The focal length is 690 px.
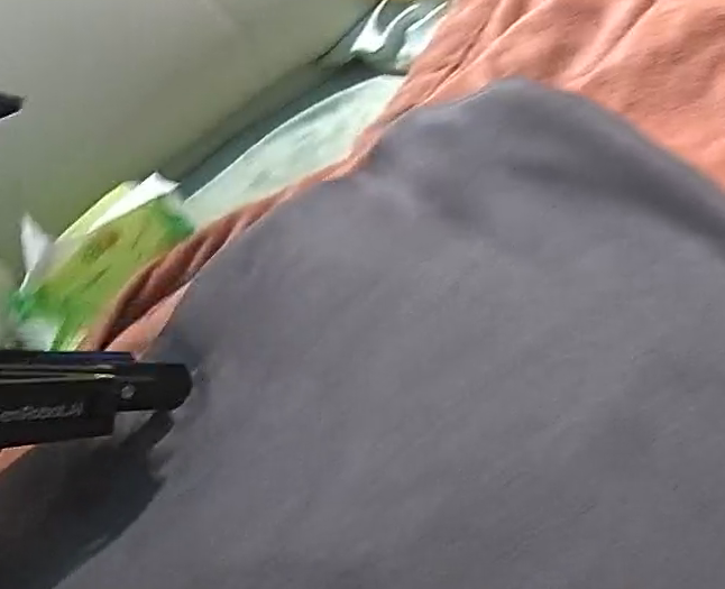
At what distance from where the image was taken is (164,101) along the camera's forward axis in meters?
0.631

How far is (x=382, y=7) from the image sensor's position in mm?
607

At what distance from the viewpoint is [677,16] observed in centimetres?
37.1

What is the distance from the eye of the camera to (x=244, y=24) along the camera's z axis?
0.640m

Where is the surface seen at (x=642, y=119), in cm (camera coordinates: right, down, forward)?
(14.8, -10.3, 36.5)

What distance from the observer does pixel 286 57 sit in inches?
26.01

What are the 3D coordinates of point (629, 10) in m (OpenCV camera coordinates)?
(0.157, -0.183, 0.396)

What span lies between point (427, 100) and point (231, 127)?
0.887 feet

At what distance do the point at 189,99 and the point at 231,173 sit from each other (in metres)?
0.109

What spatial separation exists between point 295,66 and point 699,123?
42.1cm

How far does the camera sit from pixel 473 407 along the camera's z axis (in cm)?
20.3

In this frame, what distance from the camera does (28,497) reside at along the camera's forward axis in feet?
0.823

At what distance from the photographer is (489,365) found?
0.211m

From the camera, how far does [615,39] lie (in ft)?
1.320

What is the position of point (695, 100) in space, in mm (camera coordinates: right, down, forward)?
(176, -116, 355)
